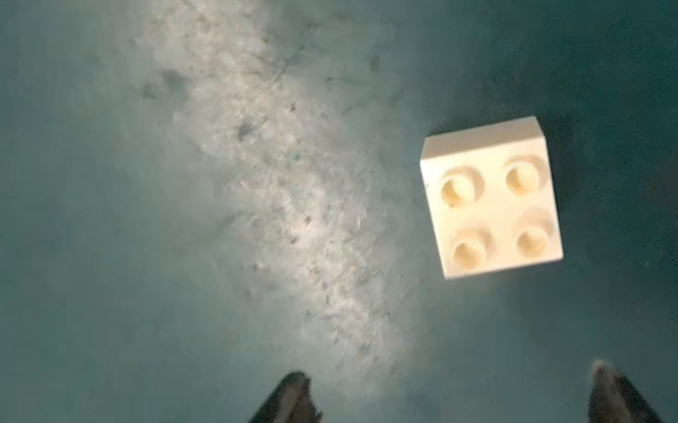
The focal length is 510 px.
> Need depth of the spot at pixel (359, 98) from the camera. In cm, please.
14.5 cm
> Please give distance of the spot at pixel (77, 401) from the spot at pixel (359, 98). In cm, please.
14.1 cm
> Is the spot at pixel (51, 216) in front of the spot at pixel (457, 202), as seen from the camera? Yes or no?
no
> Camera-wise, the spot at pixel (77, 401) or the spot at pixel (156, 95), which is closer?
the spot at pixel (156, 95)
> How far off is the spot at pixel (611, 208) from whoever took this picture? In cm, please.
14.0 cm
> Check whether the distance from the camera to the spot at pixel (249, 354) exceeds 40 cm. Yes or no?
no
